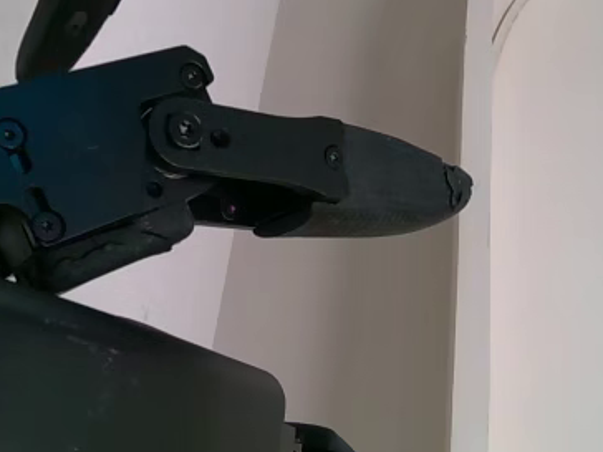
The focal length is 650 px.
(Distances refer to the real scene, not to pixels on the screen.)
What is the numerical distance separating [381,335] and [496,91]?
0.315m

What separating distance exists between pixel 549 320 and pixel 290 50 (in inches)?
16.46

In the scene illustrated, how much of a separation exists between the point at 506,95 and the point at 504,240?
6.84 inches

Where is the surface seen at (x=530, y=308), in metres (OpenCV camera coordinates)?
(0.230, 0.083, 0.687)

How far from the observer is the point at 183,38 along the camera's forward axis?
0.530 m

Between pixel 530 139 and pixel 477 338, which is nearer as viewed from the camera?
pixel 477 338

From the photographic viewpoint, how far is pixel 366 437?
645 mm

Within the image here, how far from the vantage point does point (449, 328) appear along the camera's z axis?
2.178ft

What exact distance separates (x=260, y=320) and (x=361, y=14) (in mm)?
391

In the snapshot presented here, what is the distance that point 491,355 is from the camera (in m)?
0.679

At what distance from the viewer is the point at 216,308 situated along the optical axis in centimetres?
69.3

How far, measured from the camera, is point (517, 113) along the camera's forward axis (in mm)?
755

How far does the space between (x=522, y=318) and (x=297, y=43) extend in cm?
40.4

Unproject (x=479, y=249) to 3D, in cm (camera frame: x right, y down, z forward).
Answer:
(17.3, 2.2, 66.1)

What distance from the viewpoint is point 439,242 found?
694 millimetres

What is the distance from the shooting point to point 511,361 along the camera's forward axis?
67.4 cm

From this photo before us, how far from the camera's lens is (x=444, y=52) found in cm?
77.0

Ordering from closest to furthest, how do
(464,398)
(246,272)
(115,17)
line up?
(115,17) < (464,398) < (246,272)

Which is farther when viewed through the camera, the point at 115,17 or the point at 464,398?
the point at 464,398

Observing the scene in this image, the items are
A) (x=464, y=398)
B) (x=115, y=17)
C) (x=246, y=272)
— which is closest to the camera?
(x=115, y=17)

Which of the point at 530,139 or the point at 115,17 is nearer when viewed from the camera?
the point at 115,17

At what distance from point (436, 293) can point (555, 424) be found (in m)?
0.164

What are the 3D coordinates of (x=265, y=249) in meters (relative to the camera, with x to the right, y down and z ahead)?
(-0.040, 0.025, 0.714)
